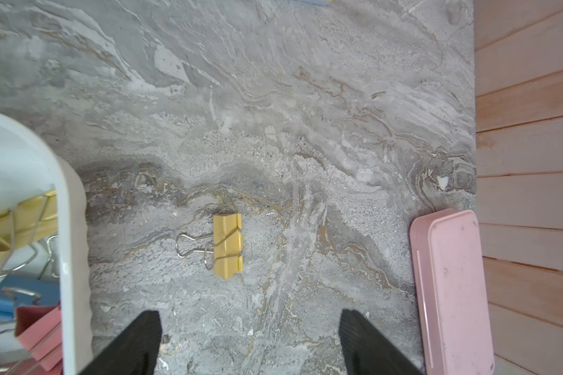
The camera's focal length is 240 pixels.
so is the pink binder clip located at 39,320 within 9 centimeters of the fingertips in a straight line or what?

No.

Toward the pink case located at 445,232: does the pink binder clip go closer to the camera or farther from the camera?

Farther.

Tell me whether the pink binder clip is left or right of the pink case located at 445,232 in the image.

Left.

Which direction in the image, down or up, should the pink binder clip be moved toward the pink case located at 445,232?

Up.

